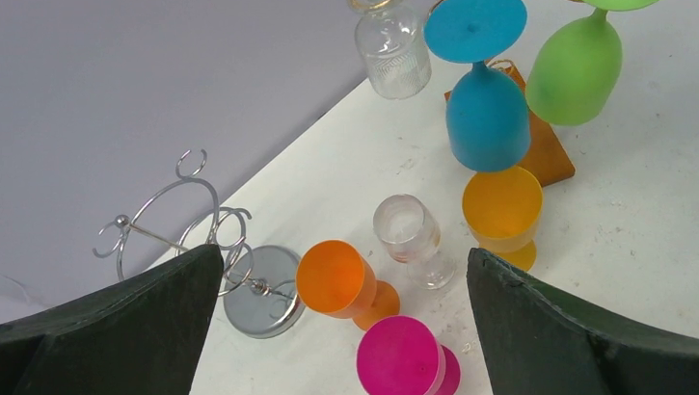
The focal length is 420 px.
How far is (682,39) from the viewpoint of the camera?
606 mm

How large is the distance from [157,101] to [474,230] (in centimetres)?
47.4

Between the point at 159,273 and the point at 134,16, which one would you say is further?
the point at 134,16

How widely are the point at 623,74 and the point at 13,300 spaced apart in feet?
3.283

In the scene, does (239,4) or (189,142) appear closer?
(239,4)

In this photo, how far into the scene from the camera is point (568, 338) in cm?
7.5

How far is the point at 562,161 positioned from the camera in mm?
571

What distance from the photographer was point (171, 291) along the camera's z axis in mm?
109

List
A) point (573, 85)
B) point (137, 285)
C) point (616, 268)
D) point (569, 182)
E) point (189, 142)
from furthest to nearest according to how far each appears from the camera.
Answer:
point (189, 142) > point (569, 182) > point (616, 268) > point (573, 85) > point (137, 285)

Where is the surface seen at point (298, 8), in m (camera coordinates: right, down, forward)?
(-0.078, -0.289, 0.643)

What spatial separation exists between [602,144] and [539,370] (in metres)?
0.598

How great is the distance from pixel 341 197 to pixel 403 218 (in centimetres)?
26.6

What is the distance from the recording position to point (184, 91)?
2.035 feet

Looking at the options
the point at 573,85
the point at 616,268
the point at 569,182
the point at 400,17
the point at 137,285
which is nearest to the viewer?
the point at 137,285

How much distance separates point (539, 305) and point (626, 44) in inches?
28.28

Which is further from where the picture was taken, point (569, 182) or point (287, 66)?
point (287, 66)

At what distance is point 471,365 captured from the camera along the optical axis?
519mm

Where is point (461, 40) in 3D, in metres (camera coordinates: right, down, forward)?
(0.084, -0.118, 0.314)

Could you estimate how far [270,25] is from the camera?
634 mm

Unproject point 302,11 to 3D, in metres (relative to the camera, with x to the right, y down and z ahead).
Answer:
(-0.072, -0.287, 0.649)

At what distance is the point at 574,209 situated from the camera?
0.557m

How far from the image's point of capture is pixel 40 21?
47.1 cm

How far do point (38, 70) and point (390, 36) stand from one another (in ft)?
1.375
